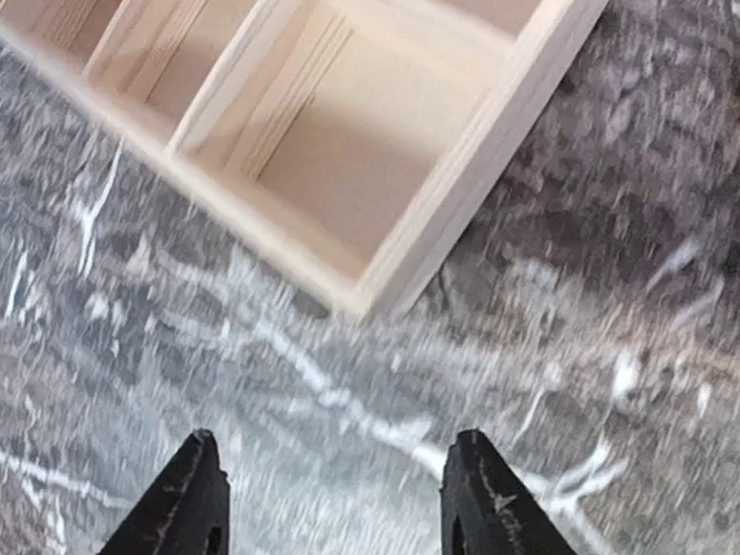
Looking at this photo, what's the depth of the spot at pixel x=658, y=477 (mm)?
around 155 mm
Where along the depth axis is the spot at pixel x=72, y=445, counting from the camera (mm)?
around 230 mm
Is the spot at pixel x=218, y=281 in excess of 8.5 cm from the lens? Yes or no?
yes
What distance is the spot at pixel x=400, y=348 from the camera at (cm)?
around 18.3 cm
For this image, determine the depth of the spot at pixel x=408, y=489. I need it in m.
around 0.181 m
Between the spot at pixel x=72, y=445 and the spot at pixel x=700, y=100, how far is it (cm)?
around 31.6 cm
